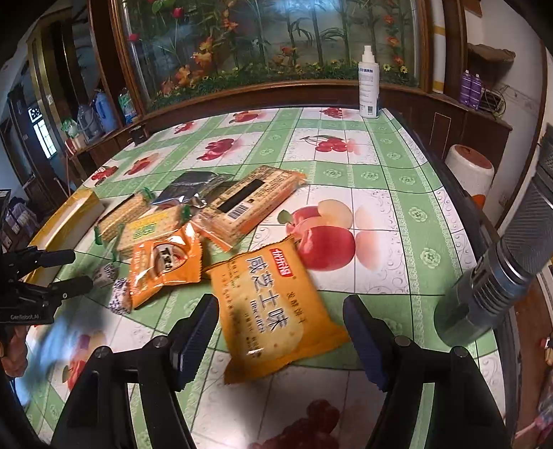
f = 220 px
Prompt: Tell me how far into the scene the orange cracker packet at pixel (274,312) sits, measured from the camera. Answer in cm. Reply in plain English.
Response: The orange cracker packet at pixel (274,312) sits about 13.3 centimeters away.

Prompt: Which one's nearer, the surface at (269,100) or the surface at (118,126)? Reply in plain English.
Response: The surface at (269,100) is nearer.

Prompt: What depth would a depth sensor at the camera report for the surface at (316,79)? Answer in cm. Reply in plain English.
Response: Depth: 99.6 centimeters.

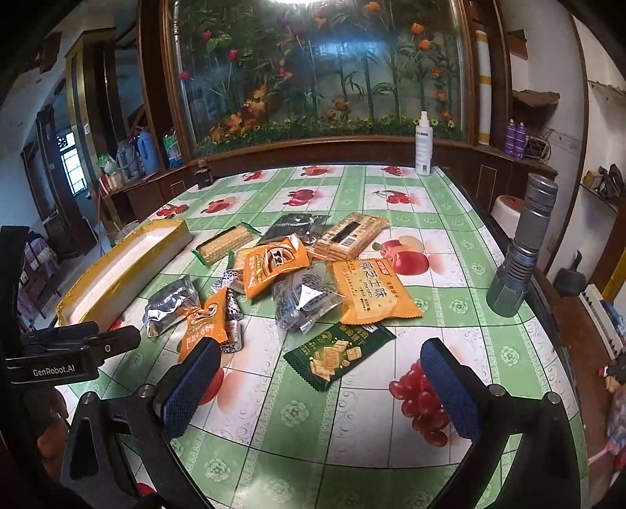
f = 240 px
Prompt: Tell me how far into the scene the small dark box at pixel (204,176) sits, measured from the camera. Answer in cm. Reply in plain English.
Response: The small dark box at pixel (204,176) sits about 68.2 centimeters away.

Prompt: Which one's nearer, the dark green cracker pack at pixel (339,354) or the orange cheese-cracker pack at pixel (374,292)? Reply in plain English.
Response: The dark green cracker pack is nearer.

Prompt: What depth would a depth sensor at the camera report for the surface at (116,266)? Answer in cm. Reply in plain English.
Response: Depth: 38.6 centimeters.

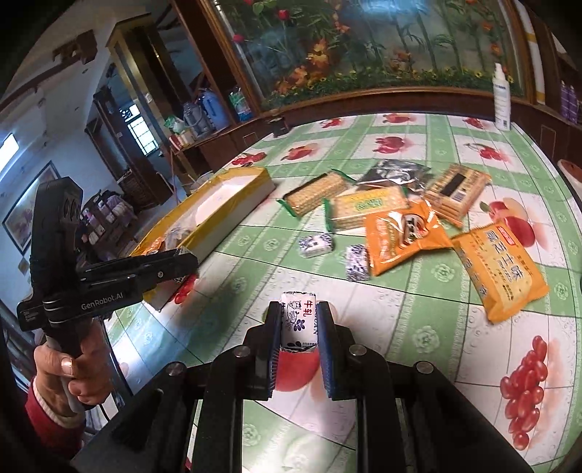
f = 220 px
Prompt: Tell me how far into the scene the white candy at pixel (299,322) sits, measured from the camera. Answer in cm. Reply in plain English.
Response: The white candy at pixel (299,322) sits about 11.4 centimeters away.

Prompt: Which one's nearer, the surface at (207,150) or the surface at (216,242)? Reply in plain English.
Response: The surface at (216,242) is nearer.

Prompt: What depth would a depth sensor at the camera report for the surface at (245,310)? Answer in cm. Reply in plain English.
Response: Depth: 22.6 centimeters.

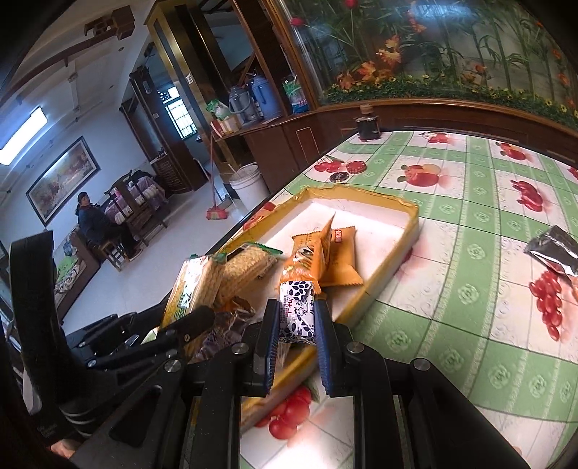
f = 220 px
Prompt: Tell me how far into the scene the surface at (415,364) sits, measured from the camera. Answer in cm. Reply in plain English.
Response: The surface at (415,364) sits about 6.5 centimeters away.

Prompt: Which one's nearer, the small black-and-white candy bar at pixel (297,312) or the surface at (210,256)? Reply in plain English.
Response: The small black-and-white candy bar at pixel (297,312) is nearer.

Prompt: What depth would a depth sensor at the camera report for the surface at (343,341)? Answer in cm. Reply in plain English.
Response: Depth: 8.5 centimeters.

